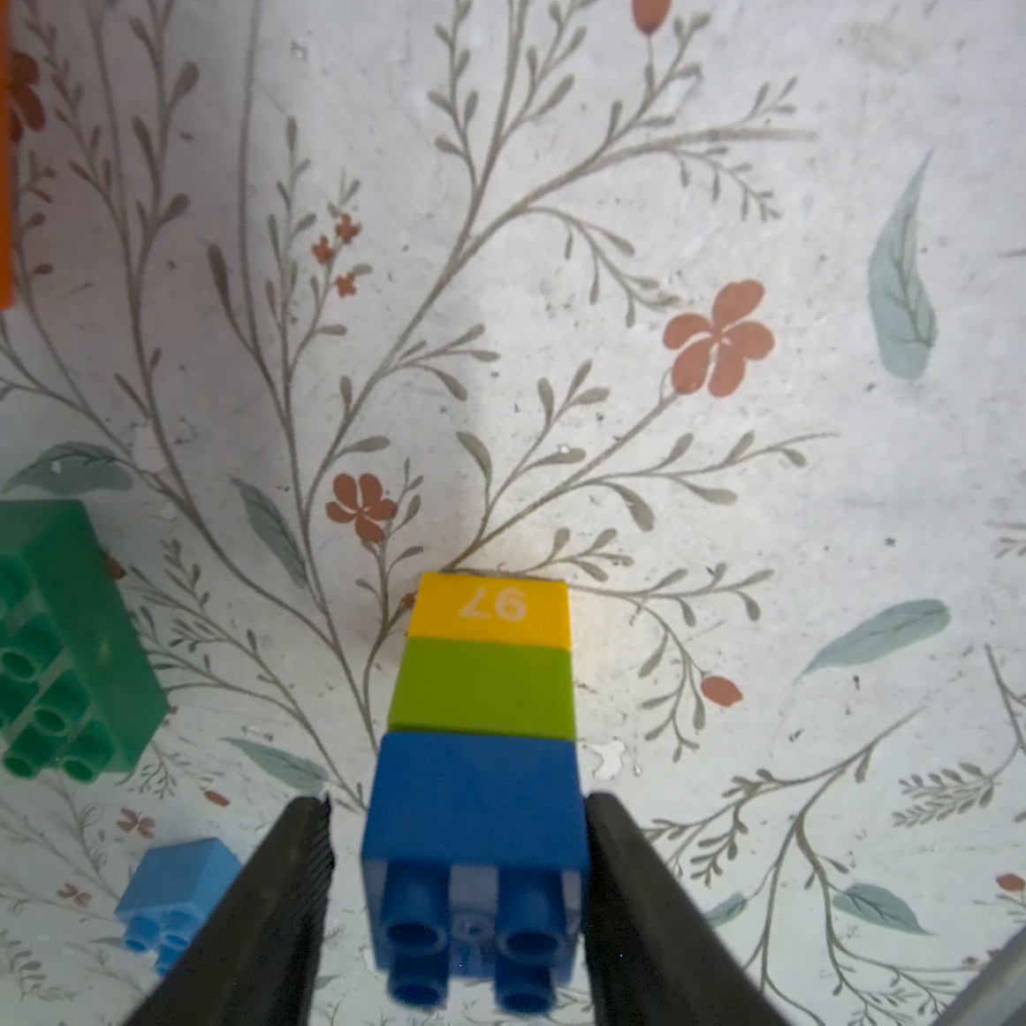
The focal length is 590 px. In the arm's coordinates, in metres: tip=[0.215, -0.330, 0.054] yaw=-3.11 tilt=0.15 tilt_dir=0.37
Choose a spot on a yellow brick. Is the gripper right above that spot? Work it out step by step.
Yellow brick: pixel (465, 608)
Spot straight below the gripper: (469, 826)
Error right in the image ~ -0.005 m
Error up in the image ~ 0.016 m
Image right, in the arm's axes = (cos(yaw), sin(yaw)) = (cos(-3.11), sin(-3.11)) = (-1.000, -0.032)
Image up, in the arm's axes = (-sin(yaw), cos(yaw)) = (0.032, -1.000)
Move = error right * image right + error up * image up = -0.005 * (-1.000, -0.032) + 0.016 * (0.032, -1.000) = (0.006, -0.016) m
Target = tip + move = (0.215, -0.330) + (0.006, -0.016) = (0.221, -0.346) m
Distance to move = sqrt(0.006**2 + (-0.016)**2) = 0.017 m
Lined up (within 0.02 m)? 0.017 < 0.02, so yes
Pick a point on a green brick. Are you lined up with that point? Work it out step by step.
Green brick: pixel (5, 581)
Spot straight below the gripper: (469, 826)
Error right in the image ~ -0.092 m
Error up in the image ~ 0.020 m
Image right, in the arm's axes = (cos(yaw), sin(yaw)) = (cos(-3.11), sin(-3.11)) = (-1.000, -0.032)
Image up, in the arm's axes = (-sin(yaw), cos(yaw)) = (0.032, -1.000)
Move = error right * image right + error up * image up = -0.092 * (-1.000, -0.032) + 0.020 * (0.032, -1.000) = (0.093, -0.017) m
Target = tip + move = (0.215, -0.330) + (0.093, -0.017) = (0.308, -0.347) m
Distance to move = sqrt(0.093**2 + (-0.017)**2) = 0.095 m
Lined up (within 0.02 m)? 0.095 >= 0.02, so no
